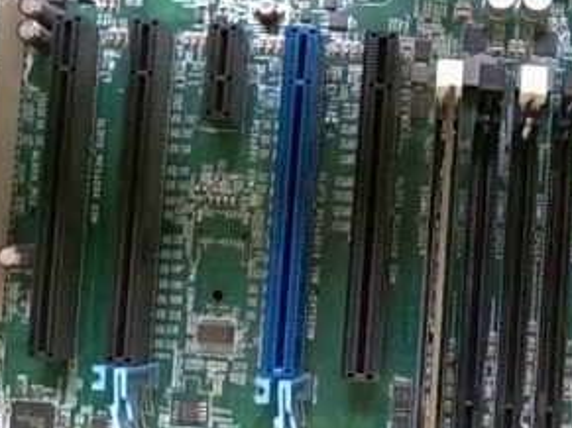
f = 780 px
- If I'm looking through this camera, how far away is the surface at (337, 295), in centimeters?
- Somewhere near 20.3 cm.
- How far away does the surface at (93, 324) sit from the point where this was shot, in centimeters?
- 21.4 cm, roughly.
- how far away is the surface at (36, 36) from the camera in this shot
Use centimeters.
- It's roughly 21.7 cm from the lens.
